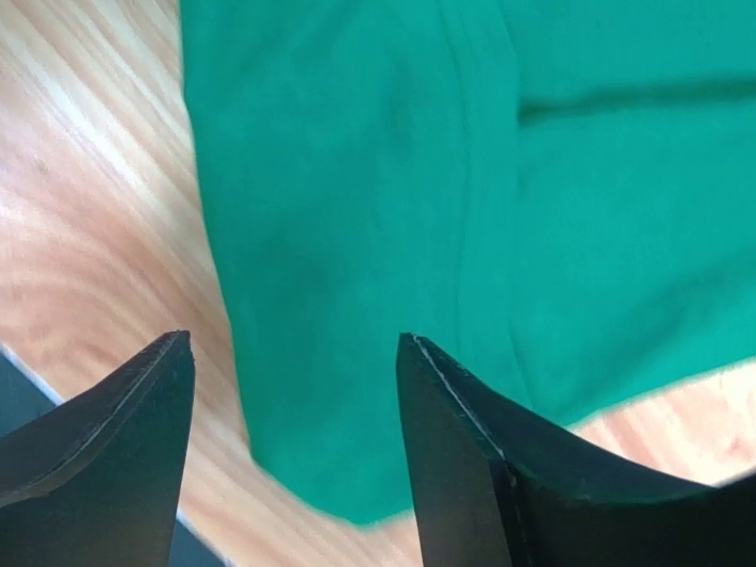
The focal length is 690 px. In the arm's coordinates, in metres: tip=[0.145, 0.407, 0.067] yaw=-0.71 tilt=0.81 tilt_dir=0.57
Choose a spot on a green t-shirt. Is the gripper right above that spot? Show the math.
Green t-shirt: pixel (666, 133)
Going straight down, the gripper lands at: (247, 315)
Error right in the image ~ 0.141 m
Error up in the image ~ 0.052 m
Image right, in the arm's axes = (cos(yaw), sin(yaw)) = (cos(-0.71), sin(-0.71)) = (0.758, -0.652)
Image up, in the arm's axes = (-sin(yaw), cos(yaw)) = (0.652, 0.758)
Move = error right * image right + error up * image up = 0.141 * (0.758, -0.652) + 0.052 * (0.652, 0.758) = (0.141, -0.053) m
Target = tip + move = (0.145, 0.407) + (0.141, -0.053) = (0.286, 0.354) m
Distance to move = sqrt(0.141**2 + (-0.053)**2) = 0.151 m
Lined up (within 0.02 m)? 0.151 >= 0.02, so no
